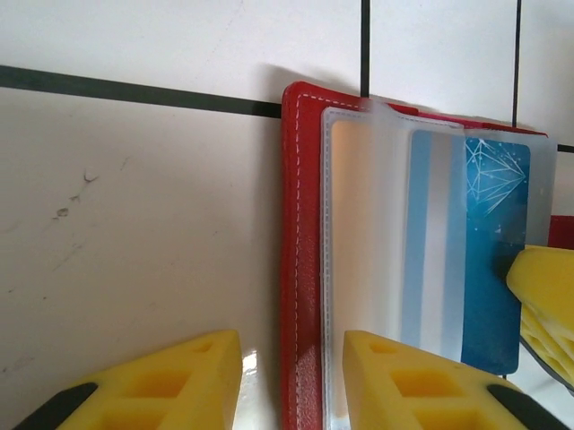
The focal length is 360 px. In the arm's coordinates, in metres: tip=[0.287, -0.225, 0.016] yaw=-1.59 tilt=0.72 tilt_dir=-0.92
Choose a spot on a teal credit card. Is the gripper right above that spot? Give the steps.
Teal credit card: at (466, 259)
Where the gripper would land: (288, 344)
Gap right in the image ≈ 0.071 m
Gap up in the image ≈ 0.018 m
Image right, in the arm's axes = (cos(yaw), sin(yaw)) = (cos(-1.59), sin(-1.59)) = (-0.019, -1.000)
Image up, in the arm's axes = (-sin(yaw), cos(yaw)) = (1.000, -0.019)
Move = gap right * image right + gap up * image up = 0.071 * (-0.019, -1.000) + 0.018 * (1.000, -0.019) = (0.017, -0.071) m
Target = tip + move = (0.287, -0.225) + (0.017, -0.071) = (0.304, -0.296) m
Length of the move = sqrt(0.017^2 + (-0.071)^2) = 0.073 m
Lined up (within 0.02 m)? 0.073 >= 0.02, so no
